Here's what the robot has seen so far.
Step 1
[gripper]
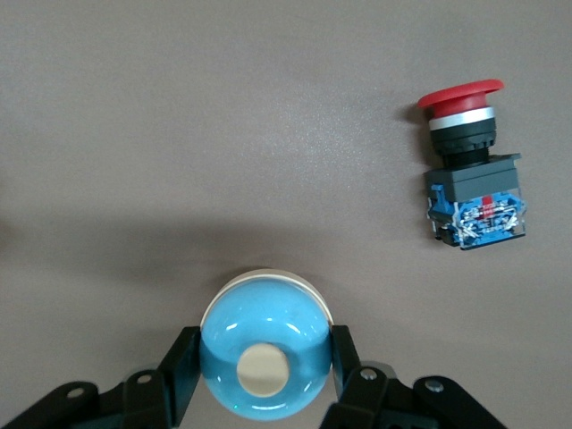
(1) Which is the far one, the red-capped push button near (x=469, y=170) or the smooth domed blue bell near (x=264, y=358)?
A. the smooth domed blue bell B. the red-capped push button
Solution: B
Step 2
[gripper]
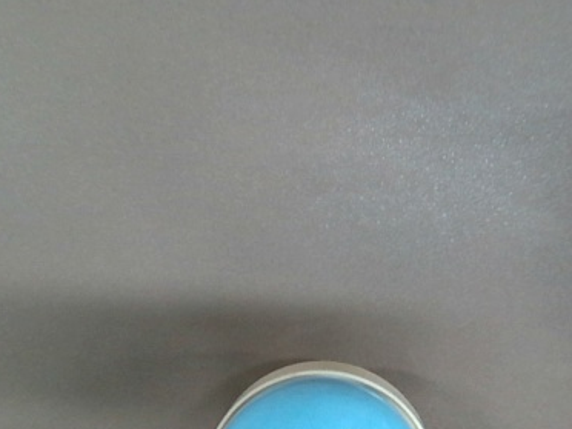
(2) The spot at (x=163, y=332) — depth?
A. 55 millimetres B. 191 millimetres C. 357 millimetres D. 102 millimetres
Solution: B
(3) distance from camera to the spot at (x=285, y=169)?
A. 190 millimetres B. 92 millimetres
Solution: A
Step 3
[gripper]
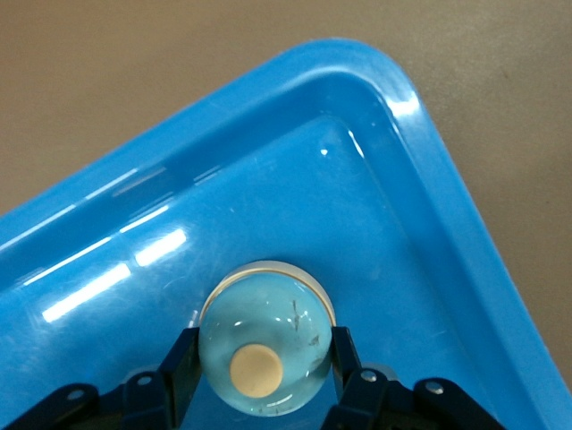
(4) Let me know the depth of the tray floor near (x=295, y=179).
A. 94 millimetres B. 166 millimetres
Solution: B
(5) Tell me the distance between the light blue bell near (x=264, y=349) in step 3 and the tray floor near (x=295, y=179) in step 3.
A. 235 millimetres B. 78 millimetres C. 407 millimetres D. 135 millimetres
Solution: B
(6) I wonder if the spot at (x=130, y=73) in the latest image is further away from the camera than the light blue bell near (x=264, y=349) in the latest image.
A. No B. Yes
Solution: B
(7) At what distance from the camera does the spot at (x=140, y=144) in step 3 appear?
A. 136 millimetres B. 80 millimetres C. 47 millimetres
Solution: A
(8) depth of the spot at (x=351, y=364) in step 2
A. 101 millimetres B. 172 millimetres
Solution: B
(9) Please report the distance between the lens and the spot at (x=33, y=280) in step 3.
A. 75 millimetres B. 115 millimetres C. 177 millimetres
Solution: C
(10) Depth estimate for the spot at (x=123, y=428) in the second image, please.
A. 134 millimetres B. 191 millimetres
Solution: B
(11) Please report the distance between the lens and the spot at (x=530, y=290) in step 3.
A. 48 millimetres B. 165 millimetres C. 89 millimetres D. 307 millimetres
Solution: B
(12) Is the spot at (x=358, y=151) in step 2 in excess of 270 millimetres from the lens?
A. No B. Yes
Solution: A
